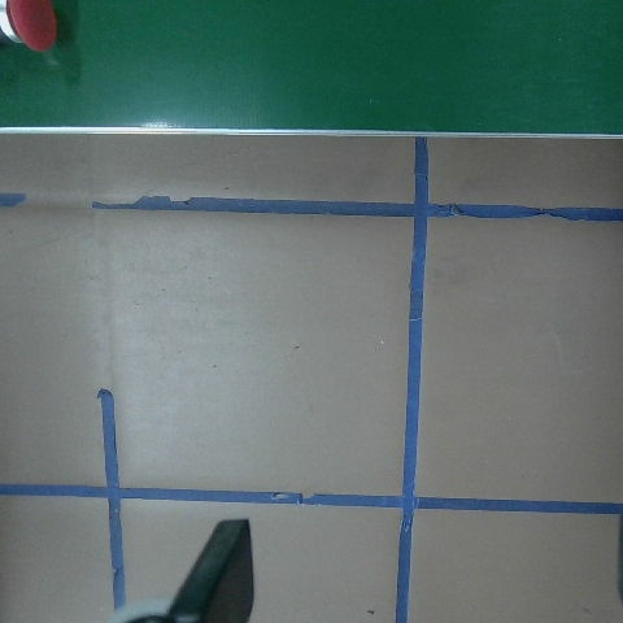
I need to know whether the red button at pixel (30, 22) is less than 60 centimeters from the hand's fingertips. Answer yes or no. yes
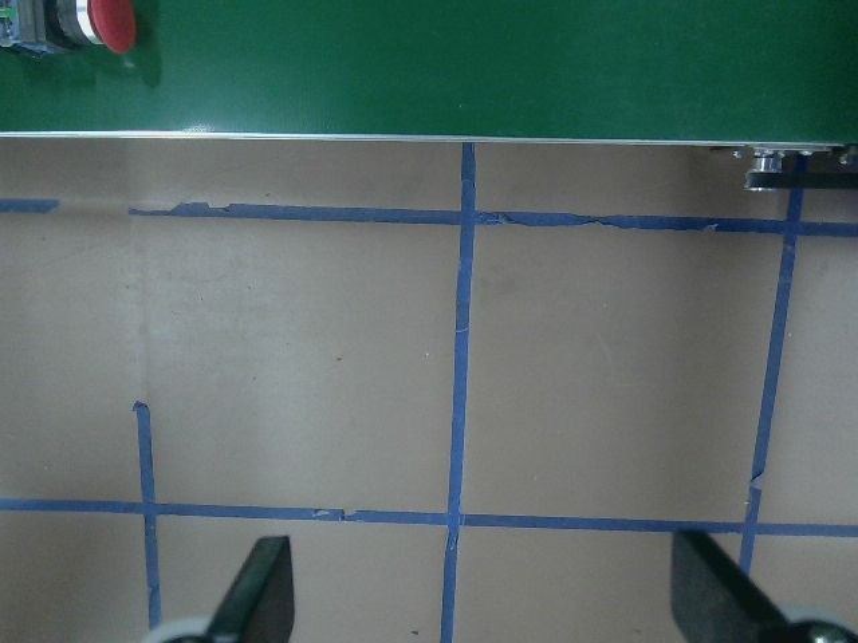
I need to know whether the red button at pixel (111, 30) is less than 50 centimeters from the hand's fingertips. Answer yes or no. yes
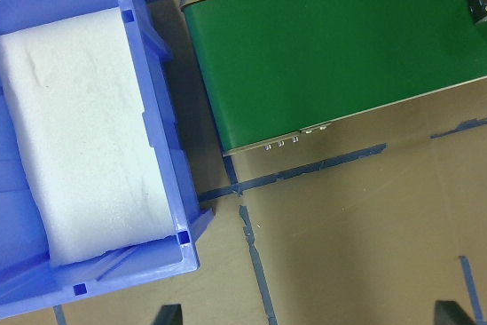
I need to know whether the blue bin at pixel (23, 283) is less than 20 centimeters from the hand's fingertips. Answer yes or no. no
